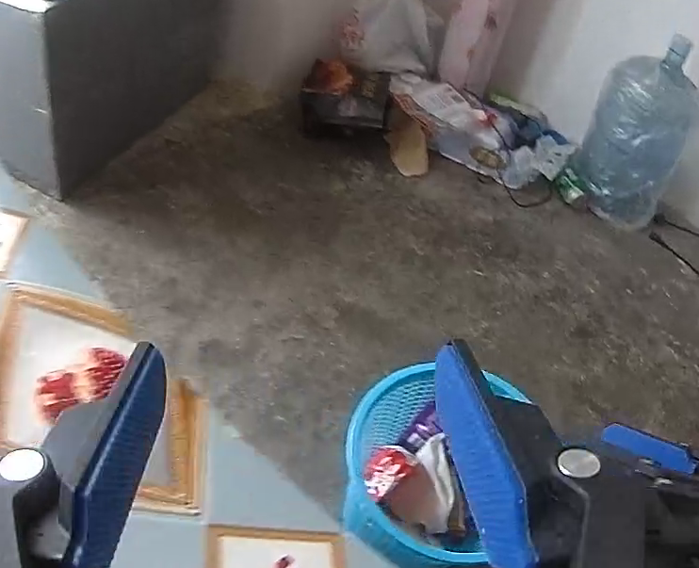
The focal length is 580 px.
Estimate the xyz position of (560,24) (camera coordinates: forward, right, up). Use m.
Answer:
(1.423, 0.606, 0.704)

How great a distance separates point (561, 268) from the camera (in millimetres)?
1215

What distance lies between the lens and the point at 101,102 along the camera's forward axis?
1.006 meters

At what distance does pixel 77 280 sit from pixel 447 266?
882 millimetres

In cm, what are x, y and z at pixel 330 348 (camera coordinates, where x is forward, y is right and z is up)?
(95.2, -3.1, -10.6)

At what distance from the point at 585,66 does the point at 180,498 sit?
156.8 centimetres

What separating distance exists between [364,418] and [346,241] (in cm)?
55.2

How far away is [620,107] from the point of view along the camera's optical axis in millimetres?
1237

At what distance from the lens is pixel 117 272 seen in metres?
0.954

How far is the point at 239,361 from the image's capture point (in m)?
0.896

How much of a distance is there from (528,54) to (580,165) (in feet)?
1.272

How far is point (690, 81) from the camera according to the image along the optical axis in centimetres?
118.3

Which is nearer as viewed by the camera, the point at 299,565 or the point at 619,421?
the point at 299,565

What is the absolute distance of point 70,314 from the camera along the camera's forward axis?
0.328 metres

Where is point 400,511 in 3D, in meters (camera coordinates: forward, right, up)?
(0.725, 0.071, -0.301)

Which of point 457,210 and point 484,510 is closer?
point 484,510

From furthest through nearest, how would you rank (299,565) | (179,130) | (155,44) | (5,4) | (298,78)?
1. (298,78)
2. (179,130)
3. (155,44)
4. (5,4)
5. (299,565)

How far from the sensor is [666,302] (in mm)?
1220

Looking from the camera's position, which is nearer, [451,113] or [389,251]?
[389,251]

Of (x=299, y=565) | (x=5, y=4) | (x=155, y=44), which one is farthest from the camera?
(x=155, y=44)

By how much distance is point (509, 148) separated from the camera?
4.429 feet

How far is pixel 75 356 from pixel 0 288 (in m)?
0.075

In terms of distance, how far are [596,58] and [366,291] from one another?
0.978 meters
